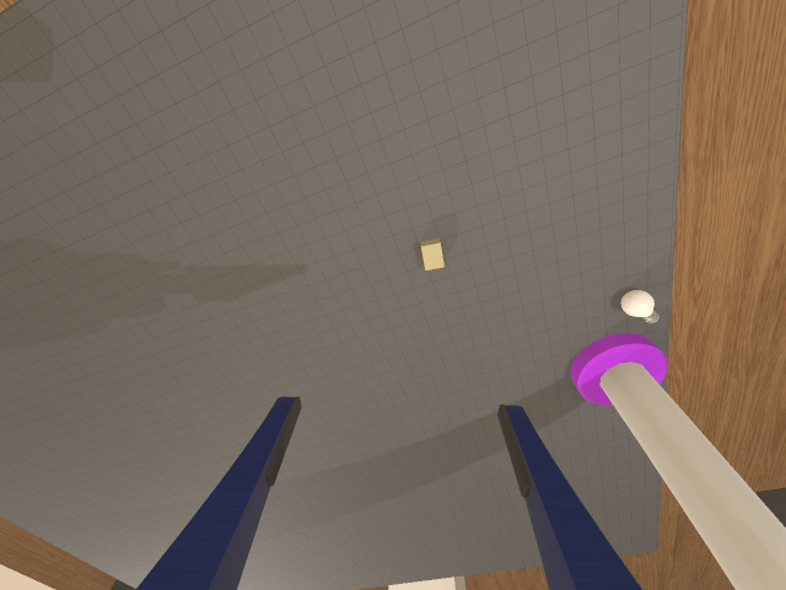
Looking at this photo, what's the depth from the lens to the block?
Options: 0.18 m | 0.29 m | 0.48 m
0.29 m
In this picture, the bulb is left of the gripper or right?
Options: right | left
right
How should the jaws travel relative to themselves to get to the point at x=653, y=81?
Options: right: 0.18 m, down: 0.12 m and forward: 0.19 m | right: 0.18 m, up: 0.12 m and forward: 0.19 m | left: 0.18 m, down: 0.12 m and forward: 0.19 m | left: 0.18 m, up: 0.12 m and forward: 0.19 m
right: 0.18 m, up: 0.12 m and forward: 0.19 m
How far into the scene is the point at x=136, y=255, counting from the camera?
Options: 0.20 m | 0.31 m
0.31 m
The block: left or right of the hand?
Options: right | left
right
